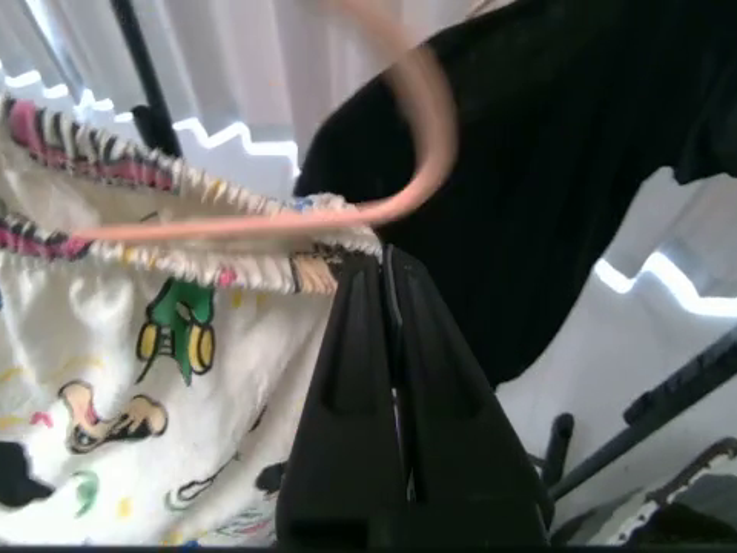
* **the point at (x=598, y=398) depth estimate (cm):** 119
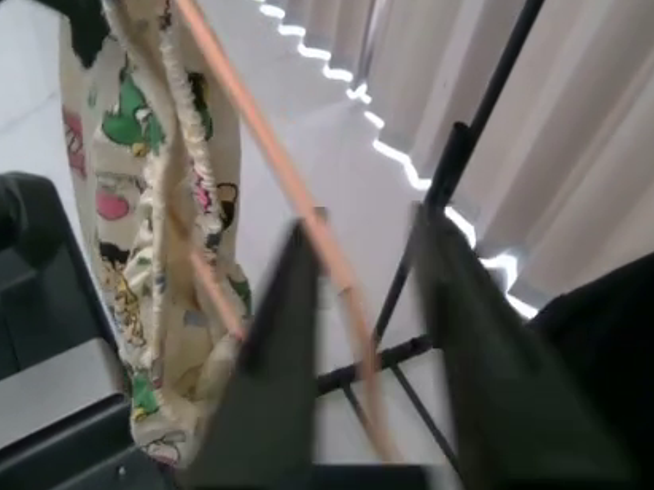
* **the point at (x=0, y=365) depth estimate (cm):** 39
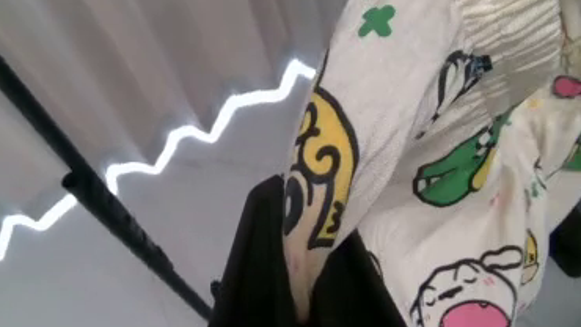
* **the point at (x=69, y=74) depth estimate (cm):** 119
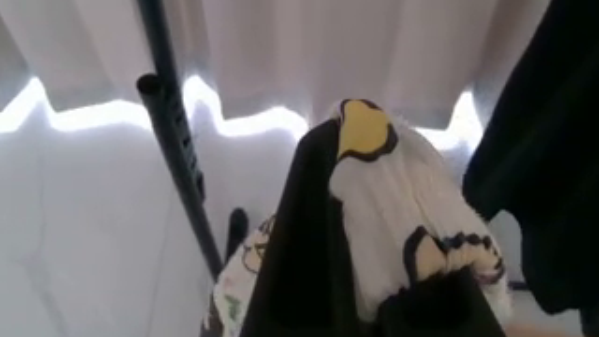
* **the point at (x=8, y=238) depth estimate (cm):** 128
